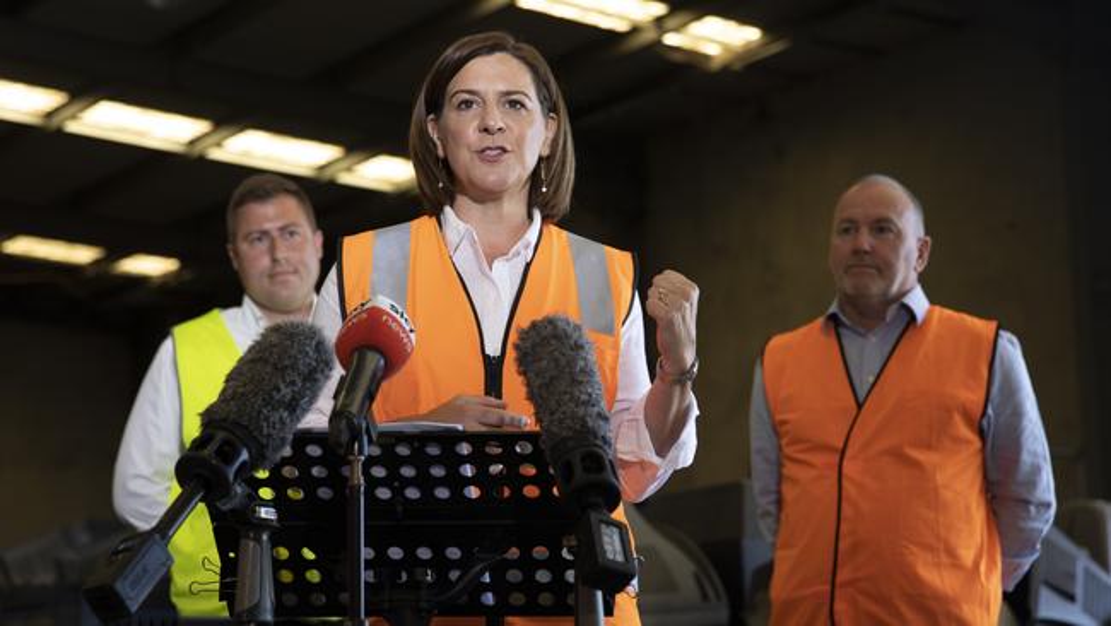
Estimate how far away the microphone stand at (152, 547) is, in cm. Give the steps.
Opposite edges: (236, 436), (100, 621)
Real size parallel to the image plane ≈ 24.1 cm
Apparent size = √((236 - 100)² + (621 - 436)²) = 230 px
Focal length ≈ 1650 px
Depth = focal length × real size / apparent size = 1650 × 24.1 / 230 = 172.9 cm
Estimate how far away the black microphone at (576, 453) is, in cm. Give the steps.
Opposite edges: (546, 316), (625, 587)
Real size parallel to the image plane ≈ 31.8 cm
Apparent size = √((625 - 546)² + (587 - 316)²) = 282 px
Depth = focal length × real size / apparent size = 1650 × 31.8 / 282 = 186.1 cm
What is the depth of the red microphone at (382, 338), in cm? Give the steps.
Opposite edges: (383, 297), (383, 380)
Real size parallel to the image plane ≈ 9.5 cm
Apparent size = 380 - 297 = 83 px
Depth = focal length × real size / apparent size = 1650 × 9.5 / 83 = 188.9 cm
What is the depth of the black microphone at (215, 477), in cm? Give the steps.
Opposite edges: (316, 327), (109, 624)
Real size parallel to the image plane ≈ 41.1 cm
Apparent size = √((316 - 109)² + (624 - 327)²) = 362 px
Depth = focal length × real size / apparent size = 1650 × 41.1 / 362 = 187.3 cm
